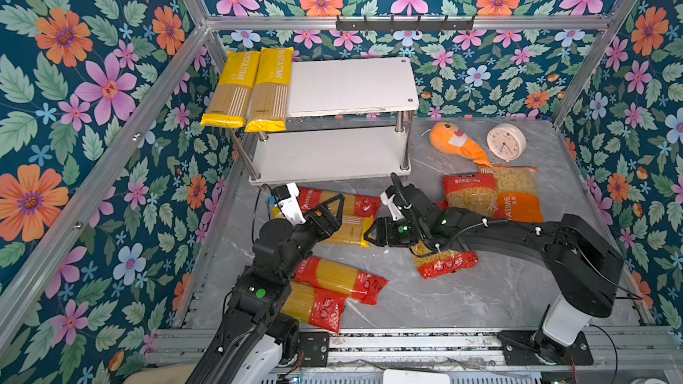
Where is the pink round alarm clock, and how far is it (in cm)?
(507, 141), 105.7 cm
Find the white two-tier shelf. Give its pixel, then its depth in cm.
(347, 120), 126.2 cm
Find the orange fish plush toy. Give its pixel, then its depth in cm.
(444, 135), 106.6 cm
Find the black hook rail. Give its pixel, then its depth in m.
(366, 26), 0.935 m
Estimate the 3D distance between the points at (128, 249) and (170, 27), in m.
0.552
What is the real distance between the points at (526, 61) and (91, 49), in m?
1.134
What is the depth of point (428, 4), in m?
0.924
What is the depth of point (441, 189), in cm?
103.3
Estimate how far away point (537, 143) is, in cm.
115.8
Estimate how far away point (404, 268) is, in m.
0.880
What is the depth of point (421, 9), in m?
0.940
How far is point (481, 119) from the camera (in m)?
1.249
